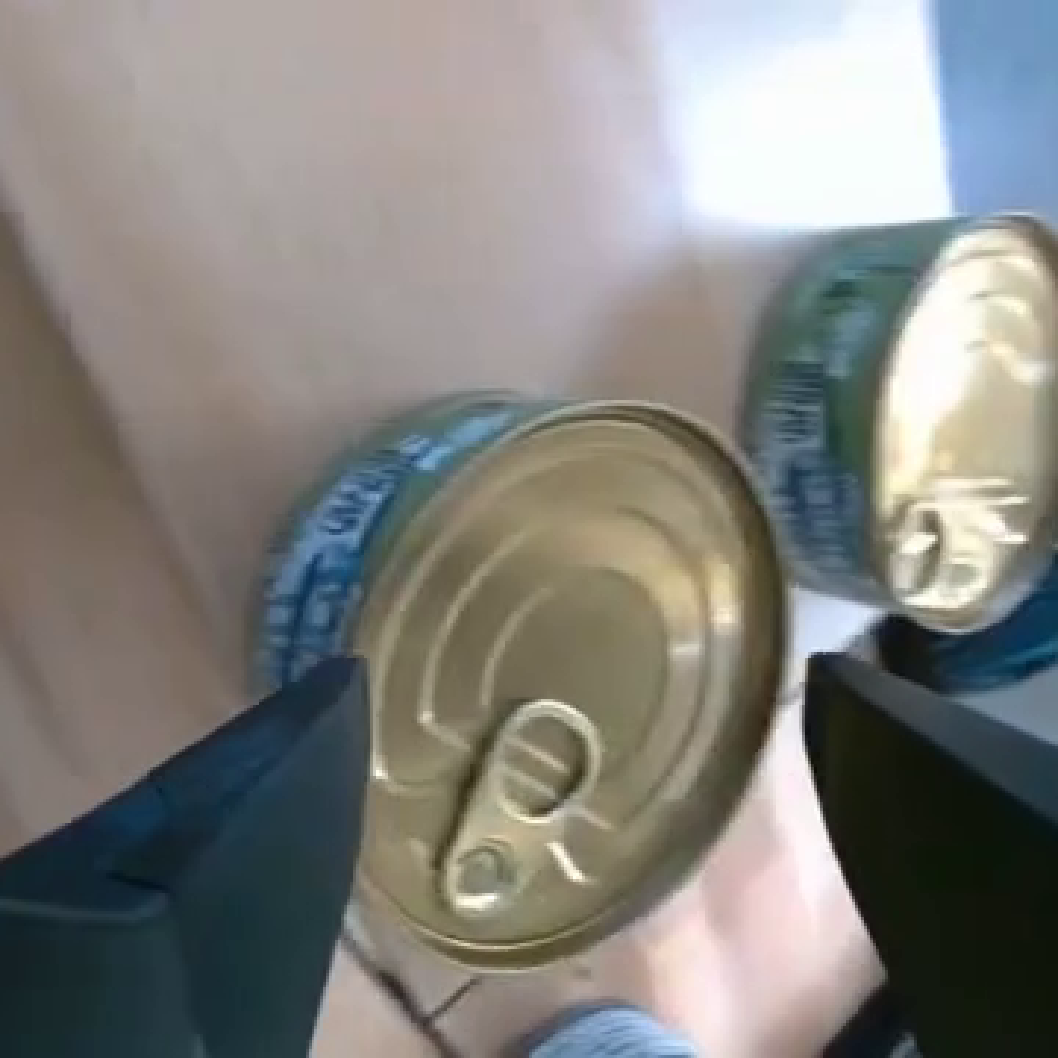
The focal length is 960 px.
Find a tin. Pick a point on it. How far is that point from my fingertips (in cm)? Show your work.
Where the fingertips would meet: at (601, 693), depth ≈ 10.9 cm
Tin: at (921, 368), depth ≈ 17.2 cm
Ahead = object depth − fingertip depth = 17.2 − 10.9 = 6.3 cm
Right of the fingertips ≈ 6.4 cm
Down from the fingertips ≈ -4.8 cm
Distance = √(ahead² + right² + down²) = √(6.3² + 6.4² + (-4.8)²) = 10.2 cm
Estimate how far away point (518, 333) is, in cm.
16.1
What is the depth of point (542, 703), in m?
0.134
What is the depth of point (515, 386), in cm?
16.2
